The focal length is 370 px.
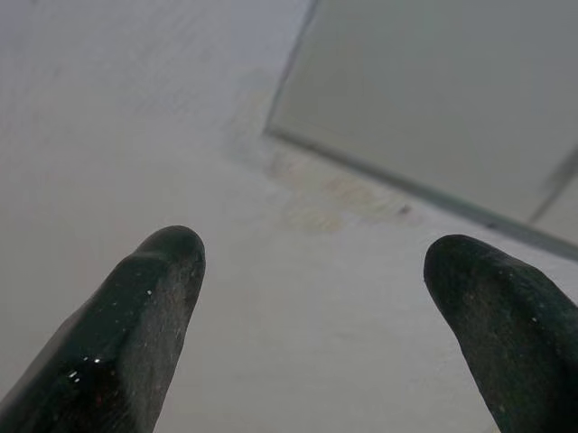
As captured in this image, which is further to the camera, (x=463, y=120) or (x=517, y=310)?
(x=463, y=120)

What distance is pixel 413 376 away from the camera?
11.52 inches

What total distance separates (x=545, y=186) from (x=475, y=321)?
16.2 centimetres

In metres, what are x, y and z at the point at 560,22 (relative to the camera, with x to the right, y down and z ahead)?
(0.119, -0.086, 0.162)

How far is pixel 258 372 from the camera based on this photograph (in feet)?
0.997

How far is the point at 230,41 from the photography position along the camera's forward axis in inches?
7.09

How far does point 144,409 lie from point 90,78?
18.5cm

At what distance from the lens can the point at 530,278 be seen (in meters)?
0.071

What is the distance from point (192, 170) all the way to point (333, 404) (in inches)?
9.32

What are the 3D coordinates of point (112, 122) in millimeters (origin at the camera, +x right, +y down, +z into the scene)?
(-100, -53, 205)

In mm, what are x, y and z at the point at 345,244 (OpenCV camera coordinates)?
(34, 18, 234)

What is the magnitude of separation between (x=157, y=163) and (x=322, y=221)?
0.343 feet

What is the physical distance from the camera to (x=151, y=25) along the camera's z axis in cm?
17.9

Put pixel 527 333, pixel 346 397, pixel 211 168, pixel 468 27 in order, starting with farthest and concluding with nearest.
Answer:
pixel 346 397 > pixel 211 168 > pixel 468 27 > pixel 527 333

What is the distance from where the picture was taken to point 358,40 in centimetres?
17.4

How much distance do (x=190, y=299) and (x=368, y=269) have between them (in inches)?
6.68

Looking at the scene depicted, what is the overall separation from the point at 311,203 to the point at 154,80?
109 millimetres

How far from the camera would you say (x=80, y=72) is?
0.193 meters

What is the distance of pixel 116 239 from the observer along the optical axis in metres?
0.246

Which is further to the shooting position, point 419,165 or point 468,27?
point 419,165

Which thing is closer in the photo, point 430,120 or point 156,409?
point 156,409

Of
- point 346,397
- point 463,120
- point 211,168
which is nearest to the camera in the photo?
point 463,120

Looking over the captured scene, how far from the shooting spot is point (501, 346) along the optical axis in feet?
0.231
